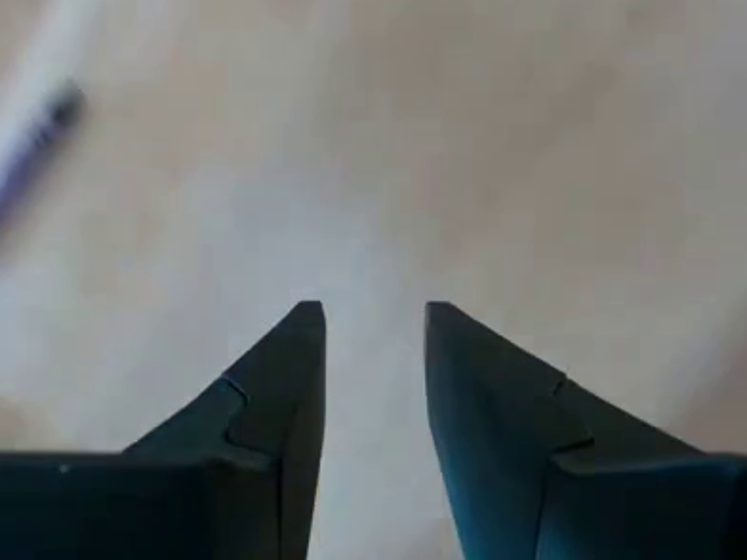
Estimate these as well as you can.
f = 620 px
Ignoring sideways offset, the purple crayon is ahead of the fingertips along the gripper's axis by 11.6 centimeters.
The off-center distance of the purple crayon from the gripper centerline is 11.5 centimeters to the left.
